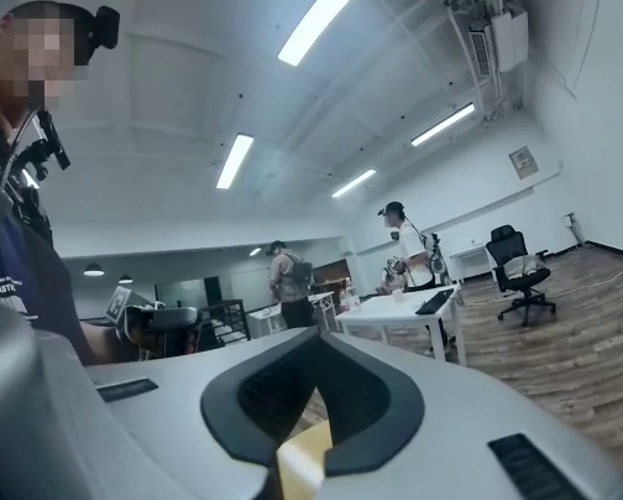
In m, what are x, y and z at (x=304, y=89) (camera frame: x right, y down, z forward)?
(-0.128, -2.427, 2.257)

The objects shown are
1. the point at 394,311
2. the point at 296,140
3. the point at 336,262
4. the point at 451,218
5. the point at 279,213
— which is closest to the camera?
the point at 394,311

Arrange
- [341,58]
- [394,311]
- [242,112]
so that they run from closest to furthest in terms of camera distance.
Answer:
1. [394,311]
2. [341,58]
3. [242,112]

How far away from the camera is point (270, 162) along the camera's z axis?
149.52 inches

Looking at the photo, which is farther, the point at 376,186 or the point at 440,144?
the point at 376,186

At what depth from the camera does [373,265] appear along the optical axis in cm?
600.6

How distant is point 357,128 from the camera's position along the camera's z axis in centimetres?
323.8

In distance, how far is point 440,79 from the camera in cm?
205.6

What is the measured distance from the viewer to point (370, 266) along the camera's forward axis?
6.13 metres

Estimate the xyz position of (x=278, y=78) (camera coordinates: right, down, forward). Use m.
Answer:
(-0.514, -2.488, 2.074)

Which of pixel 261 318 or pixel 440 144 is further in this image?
pixel 440 144

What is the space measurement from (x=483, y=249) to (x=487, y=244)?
63.16 inches

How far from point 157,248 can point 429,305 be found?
460.3 centimetres

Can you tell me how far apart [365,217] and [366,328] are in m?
3.63

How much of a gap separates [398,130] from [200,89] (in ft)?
12.20

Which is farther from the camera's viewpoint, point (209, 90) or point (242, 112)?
point (242, 112)

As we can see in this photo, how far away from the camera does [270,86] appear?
2.17 meters

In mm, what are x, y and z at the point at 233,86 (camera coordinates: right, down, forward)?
(-1195, -2364, 2036)

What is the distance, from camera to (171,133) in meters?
2.51

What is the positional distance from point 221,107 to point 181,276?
8006 millimetres

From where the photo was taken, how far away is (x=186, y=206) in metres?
3.78

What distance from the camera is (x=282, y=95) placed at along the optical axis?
2.39 meters

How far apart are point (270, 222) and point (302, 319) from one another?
3.04 meters
